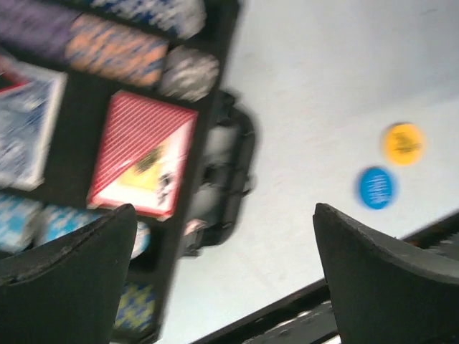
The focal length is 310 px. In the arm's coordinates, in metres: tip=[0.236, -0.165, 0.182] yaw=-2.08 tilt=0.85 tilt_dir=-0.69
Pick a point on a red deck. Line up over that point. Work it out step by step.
Red deck: at (144, 154)
Where the gripper would land: (197, 186)
Gap right in the picture ≈ -0.044 m
Gap up in the picture ≈ 0.028 m
Picture right, in the arm's axes = (cos(yaw), sin(yaw)) = (cos(-2.08), sin(-2.08)) = (-0.487, -0.873)
Picture up, in the arm's axes = (-sin(yaw), cos(yaw)) = (0.873, -0.487)
Move = gap right × picture right + gap up × picture up = -0.044 × (-0.487, -0.873) + 0.028 × (0.873, -0.487) = (0.046, 0.025) m
Target = tip + move = (0.236, -0.165) + (0.046, 0.025) = (0.282, -0.140) m
Length of the move = √(0.046² + 0.025²) = 0.052 m
Lined up already (within 0.02 m)? 0.052 ≥ 0.02, so no
